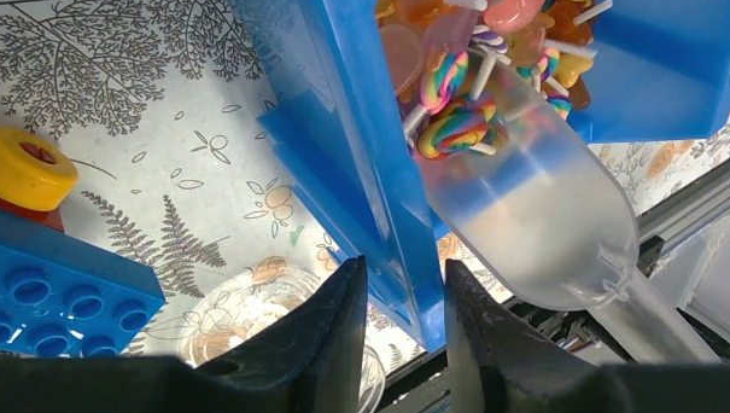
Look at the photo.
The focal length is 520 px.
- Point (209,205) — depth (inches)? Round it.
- 9 in
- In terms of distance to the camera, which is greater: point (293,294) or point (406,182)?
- point (293,294)
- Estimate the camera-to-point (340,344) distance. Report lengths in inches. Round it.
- 4 in
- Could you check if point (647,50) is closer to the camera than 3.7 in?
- no
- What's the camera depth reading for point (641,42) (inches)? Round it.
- 8 in
